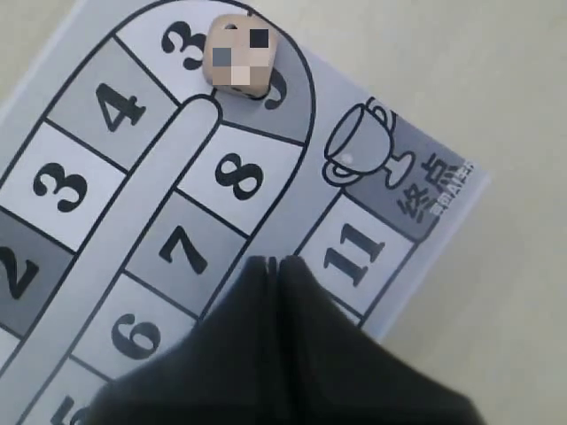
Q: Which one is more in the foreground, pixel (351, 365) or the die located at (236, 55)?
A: I'd say pixel (351, 365).
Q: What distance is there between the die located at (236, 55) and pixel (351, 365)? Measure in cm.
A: Close to 15 centimeters.
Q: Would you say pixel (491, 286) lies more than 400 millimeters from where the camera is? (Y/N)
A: N
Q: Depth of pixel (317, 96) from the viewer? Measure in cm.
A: Approximately 21 centimeters.
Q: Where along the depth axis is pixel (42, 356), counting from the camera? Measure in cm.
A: Close to 21 centimeters.
